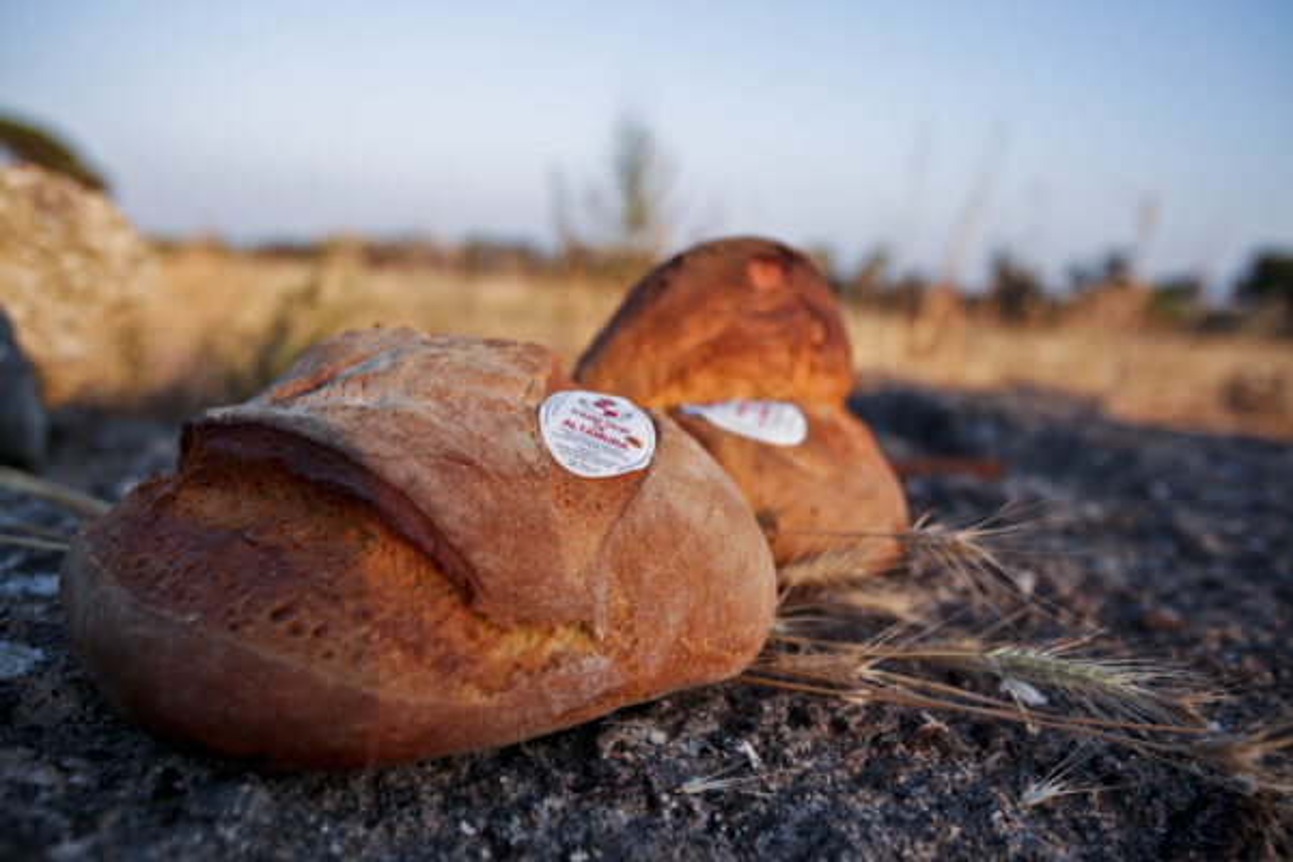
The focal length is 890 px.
<question>How long is the round loaf of bread at pixel (410,563), measured along its longest visible side?
(A) 265 millimetres
(B) 101 millimetres
(C) 163 millimetres</question>
<answer>A</answer>
<question>What would a ruler say the bread label sticker at pixel (757,419) is, lengthwise?
(A) 71 millimetres
(B) 48 millimetres</question>
<answer>A</answer>
